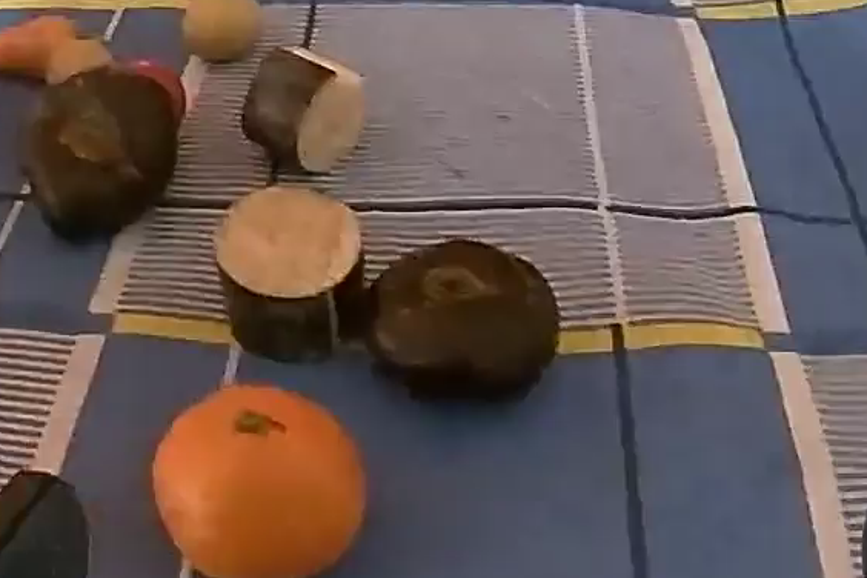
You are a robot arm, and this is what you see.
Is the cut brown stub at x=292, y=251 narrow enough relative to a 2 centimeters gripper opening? No.
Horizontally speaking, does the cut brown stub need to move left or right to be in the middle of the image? Right.
